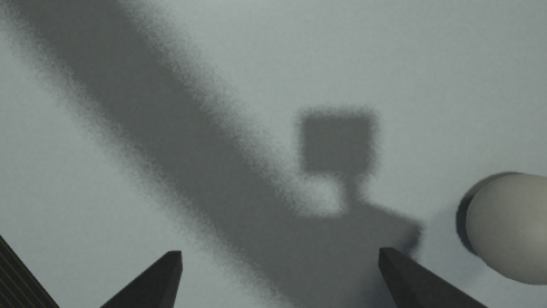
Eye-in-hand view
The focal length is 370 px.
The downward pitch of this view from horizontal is 70°.
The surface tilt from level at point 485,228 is 75°.
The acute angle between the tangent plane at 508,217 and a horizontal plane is 62°.
